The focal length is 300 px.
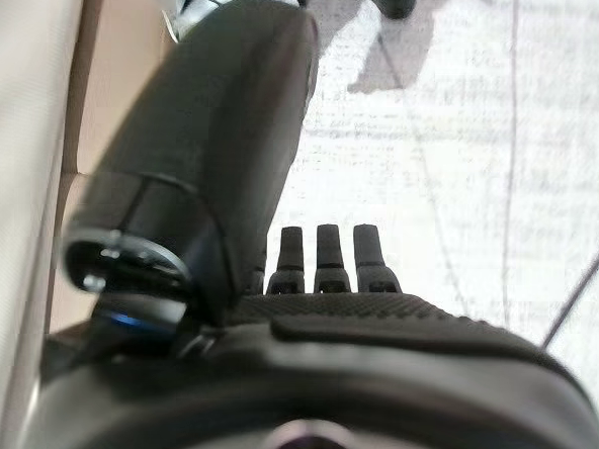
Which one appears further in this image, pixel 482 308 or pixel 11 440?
pixel 482 308

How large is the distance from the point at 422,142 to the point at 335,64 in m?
0.203

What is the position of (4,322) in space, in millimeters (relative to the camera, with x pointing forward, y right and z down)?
(311, -319, 106)

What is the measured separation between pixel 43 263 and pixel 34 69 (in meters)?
0.216

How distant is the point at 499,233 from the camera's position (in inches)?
21.91

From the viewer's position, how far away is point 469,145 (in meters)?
0.542

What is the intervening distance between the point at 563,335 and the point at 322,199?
19.51 inches

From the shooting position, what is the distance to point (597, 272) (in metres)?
0.564

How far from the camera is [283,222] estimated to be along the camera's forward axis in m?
0.564

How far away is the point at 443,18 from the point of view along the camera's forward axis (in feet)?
1.706

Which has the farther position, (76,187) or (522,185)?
(522,185)

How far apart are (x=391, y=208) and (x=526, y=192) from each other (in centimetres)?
22.7

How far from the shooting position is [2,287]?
30.5 cm

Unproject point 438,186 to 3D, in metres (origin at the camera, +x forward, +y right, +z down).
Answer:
(0.551, 0.243, -0.067)

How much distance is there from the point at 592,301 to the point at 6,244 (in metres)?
0.877

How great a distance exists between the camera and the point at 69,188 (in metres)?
0.358

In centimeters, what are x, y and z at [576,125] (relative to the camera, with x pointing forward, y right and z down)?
(53.5, 46.4, -16.6)

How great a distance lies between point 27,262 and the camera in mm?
322

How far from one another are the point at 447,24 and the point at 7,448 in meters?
0.863

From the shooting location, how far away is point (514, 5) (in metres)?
0.514

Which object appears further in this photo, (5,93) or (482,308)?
(482,308)
